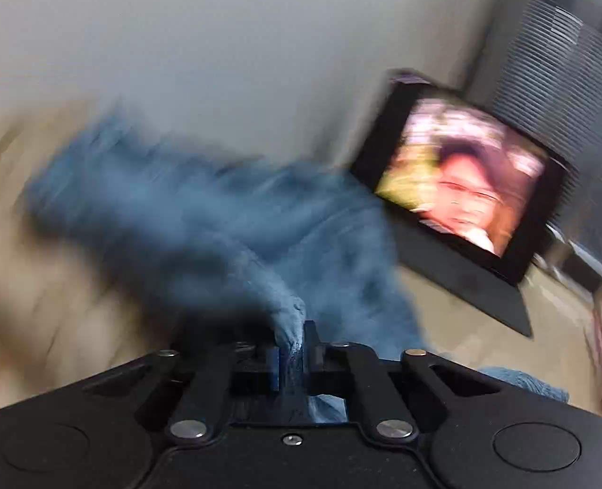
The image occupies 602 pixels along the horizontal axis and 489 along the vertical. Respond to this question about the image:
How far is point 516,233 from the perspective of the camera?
1.329 feet

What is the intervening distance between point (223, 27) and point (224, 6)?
20 millimetres

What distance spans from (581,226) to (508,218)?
0.239 metres

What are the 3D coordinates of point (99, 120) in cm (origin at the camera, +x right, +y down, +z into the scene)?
(-14.6, -9.0, 21.4)

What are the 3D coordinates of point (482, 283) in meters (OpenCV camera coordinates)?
(0.223, 0.048, 0.390)

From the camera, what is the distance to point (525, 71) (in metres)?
0.496

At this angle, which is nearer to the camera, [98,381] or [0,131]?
[98,381]

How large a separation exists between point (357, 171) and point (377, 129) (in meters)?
0.064

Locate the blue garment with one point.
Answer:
(202, 217)

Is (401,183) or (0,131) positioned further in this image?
(401,183)

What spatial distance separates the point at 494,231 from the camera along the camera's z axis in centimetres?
41.3

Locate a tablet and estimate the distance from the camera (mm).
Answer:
(462, 184), 421 mm

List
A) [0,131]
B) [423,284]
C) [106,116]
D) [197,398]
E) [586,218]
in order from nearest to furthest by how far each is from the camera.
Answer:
[197,398], [0,131], [106,116], [423,284], [586,218]

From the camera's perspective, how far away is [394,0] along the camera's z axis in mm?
421

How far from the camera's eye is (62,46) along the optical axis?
0.552 feet

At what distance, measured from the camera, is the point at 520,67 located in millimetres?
501

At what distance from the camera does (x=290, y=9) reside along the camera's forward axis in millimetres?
305

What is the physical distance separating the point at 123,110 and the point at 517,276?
0.488 m

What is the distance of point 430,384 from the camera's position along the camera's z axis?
71mm
